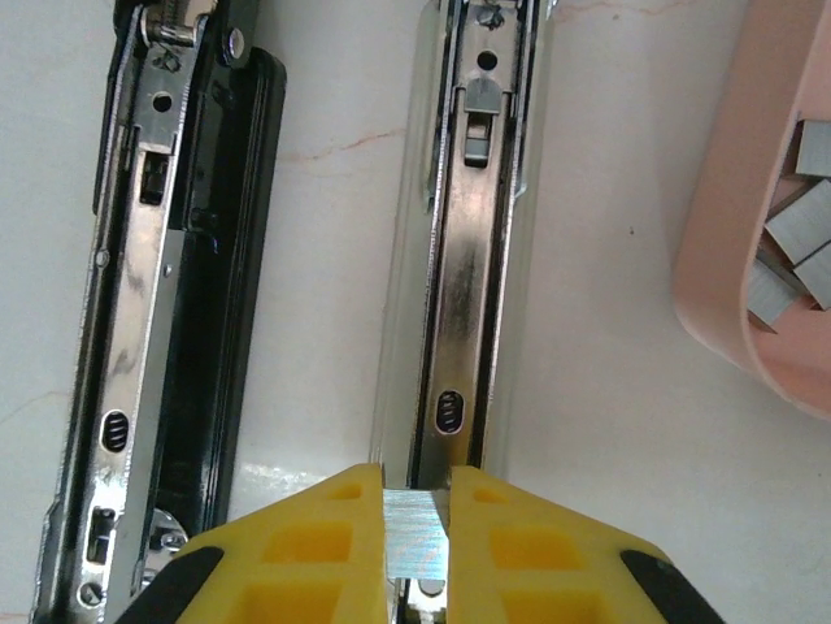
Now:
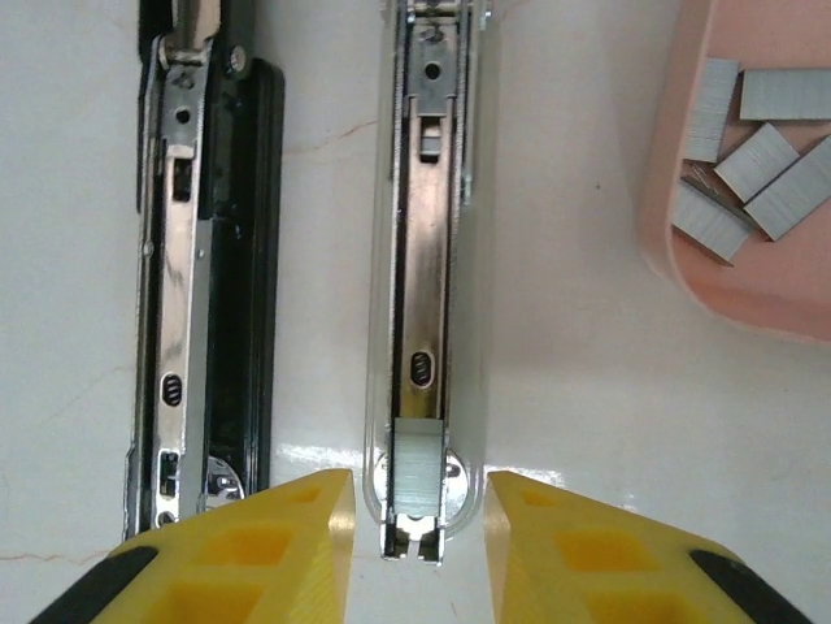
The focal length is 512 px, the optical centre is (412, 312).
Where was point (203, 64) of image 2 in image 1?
[192, 44]
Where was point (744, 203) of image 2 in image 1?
[794, 264]
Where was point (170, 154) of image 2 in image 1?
[142, 146]
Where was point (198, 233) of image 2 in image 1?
[166, 244]
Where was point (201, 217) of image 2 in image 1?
[173, 226]
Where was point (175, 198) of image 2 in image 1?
[143, 199]
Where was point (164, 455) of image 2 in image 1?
[97, 511]
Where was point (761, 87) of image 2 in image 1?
[822, 141]
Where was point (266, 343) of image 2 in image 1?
[236, 379]
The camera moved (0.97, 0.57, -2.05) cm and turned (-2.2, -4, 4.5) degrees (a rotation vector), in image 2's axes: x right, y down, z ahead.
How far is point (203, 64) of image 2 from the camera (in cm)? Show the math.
In image 1: (192, 44)
Lens distortion: small
Without the rotation = (192, 44) rotated by (2.2, 4, -4.5) degrees = (209, 43)
Shift in y = 43 - 64 = -21 px
Pixels from centre = 43 - 312 = -269 px
Depth = (focal length * move down - pixels from centre * move ahead) / shift = (512 * 0.57 - (-269) * (-2.05)) / (-21) = (291.84 - 551.45) / (-21) = -259.61 / (-21) = 12.4 cm
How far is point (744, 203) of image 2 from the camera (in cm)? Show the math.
In image 1: (794, 264)
Lens distortion: small
Without the rotation = (794, 264) rotated by (2.2, 4, -4.5) degrees = (849, 208)
Shift in x = 849 - 744 = 105 px
Pixels from centre = 849 - 412 = 437 px
Depth = (focal length * move right - pixels from centre * move ahead) / shift = (512 * 0.97 - 437 * (-2.05)) / 105 = (496.64 - (-895.85)) / 105 = 1392.49 / 105 = 13.3 cm
